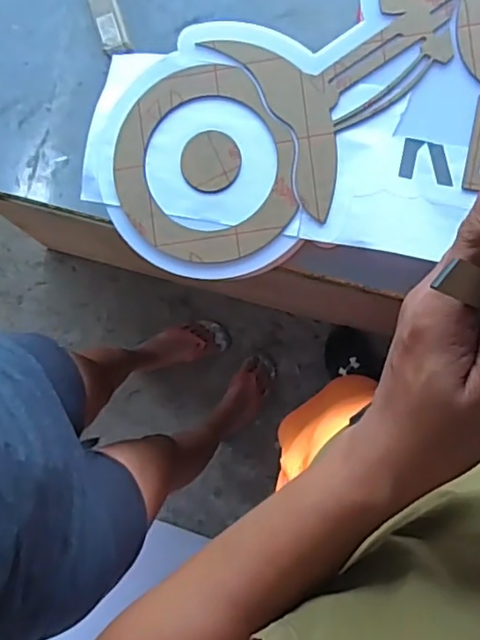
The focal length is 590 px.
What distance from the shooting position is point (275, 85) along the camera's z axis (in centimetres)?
69.1

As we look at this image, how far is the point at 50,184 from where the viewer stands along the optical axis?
827 millimetres

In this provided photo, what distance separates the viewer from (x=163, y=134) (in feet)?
2.38

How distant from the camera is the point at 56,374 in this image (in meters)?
0.79

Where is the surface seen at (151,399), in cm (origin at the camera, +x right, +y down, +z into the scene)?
(-22.0, 20.1, 155.3)

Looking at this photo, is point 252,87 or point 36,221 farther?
point 36,221

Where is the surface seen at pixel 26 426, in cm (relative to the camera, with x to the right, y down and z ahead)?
(-21.8, 10.9, 64.4)

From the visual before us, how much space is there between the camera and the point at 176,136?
0.72m

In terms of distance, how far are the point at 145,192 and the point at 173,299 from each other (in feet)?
2.88

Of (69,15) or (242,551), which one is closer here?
(242,551)

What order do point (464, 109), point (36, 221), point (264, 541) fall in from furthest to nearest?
1. point (36, 221)
2. point (464, 109)
3. point (264, 541)

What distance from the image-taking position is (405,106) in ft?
2.17

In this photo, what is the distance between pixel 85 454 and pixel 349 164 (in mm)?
467

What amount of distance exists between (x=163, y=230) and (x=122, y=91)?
0.18 meters

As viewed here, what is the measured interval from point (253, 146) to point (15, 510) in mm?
454

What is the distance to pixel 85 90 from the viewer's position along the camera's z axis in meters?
0.81

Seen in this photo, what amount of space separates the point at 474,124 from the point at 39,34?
590mm

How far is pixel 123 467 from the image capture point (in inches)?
31.80

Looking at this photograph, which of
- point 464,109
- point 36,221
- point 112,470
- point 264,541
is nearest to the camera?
point 264,541

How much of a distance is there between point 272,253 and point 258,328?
0.86 m

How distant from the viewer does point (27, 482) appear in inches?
23.05

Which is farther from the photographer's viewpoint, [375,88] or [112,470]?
[112,470]

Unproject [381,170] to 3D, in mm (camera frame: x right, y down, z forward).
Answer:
(165, -175, 670)
